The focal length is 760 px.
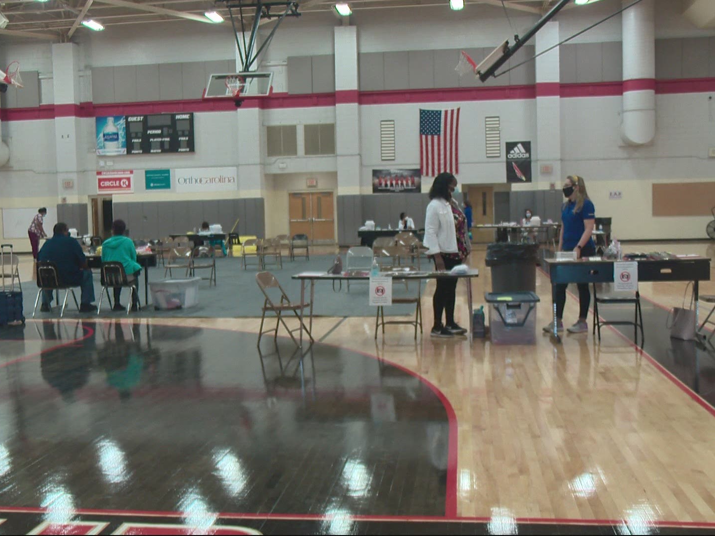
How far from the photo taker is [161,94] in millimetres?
24330

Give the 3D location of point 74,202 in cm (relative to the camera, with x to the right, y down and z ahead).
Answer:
(-933, -217, 2454)

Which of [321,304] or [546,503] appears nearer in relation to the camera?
[546,503]

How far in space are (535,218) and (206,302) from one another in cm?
952

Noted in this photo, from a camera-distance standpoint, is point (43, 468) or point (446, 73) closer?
point (43, 468)

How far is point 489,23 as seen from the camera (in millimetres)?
23426

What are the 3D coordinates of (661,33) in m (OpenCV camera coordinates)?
(8.96, -6.93, 22.91)

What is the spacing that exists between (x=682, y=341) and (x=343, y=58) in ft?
59.0

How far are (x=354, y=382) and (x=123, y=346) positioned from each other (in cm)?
305

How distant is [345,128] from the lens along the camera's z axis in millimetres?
23652

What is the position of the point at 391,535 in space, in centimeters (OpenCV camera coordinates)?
(14, 110, 311)

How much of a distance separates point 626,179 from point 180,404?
20703mm

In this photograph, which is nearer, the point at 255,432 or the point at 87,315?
the point at 255,432

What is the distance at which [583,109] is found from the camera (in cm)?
2330

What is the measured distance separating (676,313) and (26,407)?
6001mm

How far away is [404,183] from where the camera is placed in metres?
24.0

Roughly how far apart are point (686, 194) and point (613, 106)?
3.46 meters

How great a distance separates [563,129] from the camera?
76.9ft

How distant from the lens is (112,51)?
24.5 meters

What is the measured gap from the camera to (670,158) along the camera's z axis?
23.2 m

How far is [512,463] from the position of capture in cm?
400

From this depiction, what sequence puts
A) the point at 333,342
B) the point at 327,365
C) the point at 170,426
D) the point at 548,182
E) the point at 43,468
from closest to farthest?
the point at 43,468
the point at 170,426
the point at 327,365
the point at 333,342
the point at 548,182

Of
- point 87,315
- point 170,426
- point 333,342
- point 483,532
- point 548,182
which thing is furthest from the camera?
point 548,182
